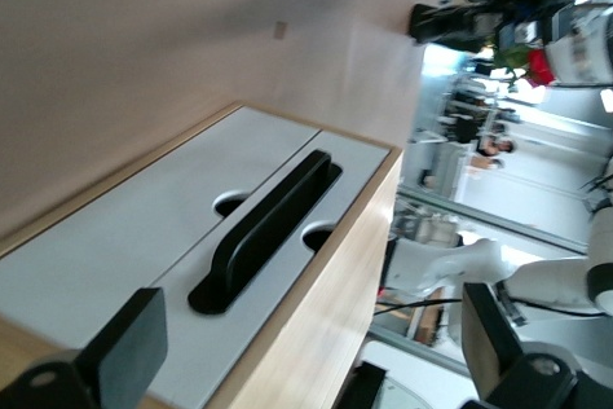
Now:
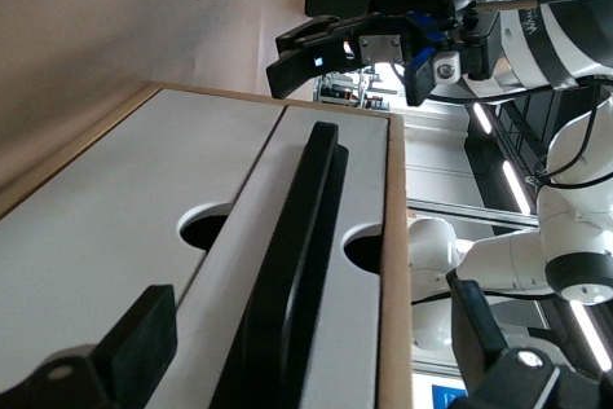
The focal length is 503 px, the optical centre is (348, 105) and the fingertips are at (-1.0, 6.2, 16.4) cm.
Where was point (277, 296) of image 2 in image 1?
[235, 246]
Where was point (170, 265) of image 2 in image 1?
[200, 223]
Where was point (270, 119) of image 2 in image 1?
[304, 139]
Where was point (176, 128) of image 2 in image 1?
[239, 138]
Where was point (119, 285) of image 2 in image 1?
[172, 228]
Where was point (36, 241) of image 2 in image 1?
[138, 197]
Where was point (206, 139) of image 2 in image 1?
[255, 147]
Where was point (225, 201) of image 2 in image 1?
[248, 191]
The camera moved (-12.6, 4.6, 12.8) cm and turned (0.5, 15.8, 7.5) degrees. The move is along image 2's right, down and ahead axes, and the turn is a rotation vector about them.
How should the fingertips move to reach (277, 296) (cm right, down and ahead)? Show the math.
Match in image 1: (235, 246)
Lens distortion: small
With the camera's turn undone = (235, 246) rotated by (-0.5, -15.8, -7.5) degrees = (98, 290)
Disparity in x = 98 - 277 = -179 px
Pixels from centre = 98 - 348 = -250 px
Depth = (focal length * move right - pixels from centre * move ahead) / disparity = (503 * (-12.6) - (-250) * 12.8) / (-179) = (-6337.8 - (-3200)) / (-179) = -3137.8 / (-179) = 17.5 cm
Right of the camera = (x - centre x) * depth / focal length = (277 - 348) * 17.5 / 503 = -2.5 cm
Down from the camera = (y - centre y) * depth / focal length = (296 - 105) * 17.5 / 503 = 6.6 cm
Offset = (right, down, depth) - fingertips = (-2.5, 6.6, 17.5) - (-1.0, 6.2, 16.4) = (-1.5, 0.4, 1.1) cm
Between the fingers? maybe
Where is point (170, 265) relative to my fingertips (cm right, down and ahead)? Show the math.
Match in image 1: (200, 223)
Lens distortion: small
With the camera's turn undone = (200, 223) rotated by (-0.5, -15.8, -7.5) degrees = (52, 274)
Disparity in x = 52 - 170 = -118 px
Pixels from centre = 52 - 348 = -296 px
Depth = (focal length * move right - pixels from centre * move ahead) / disparity = (503 * (-12.6) - (-296) * 12.8) / (-118) = (-6337.8 - (-3788.8)) / (-118) = -2549 / (-118) = 21.6 cm
Right of the camera = (x - centre x) * depth / focal length = (170 - 348) * 21.6 / 503 = -7.6 cm
Down from the camera = (y - centre y) * depth / focal length = (265 - 105) * 21.6 / 503 = 6.9 cm
Offset = (right, down, depth) - fingertips = (-7.6, 6.9, 21.6) - (-1.0, 6.2, 16.4) = (-6.6, 0.7, 5.2) cm
Between the fingers? no
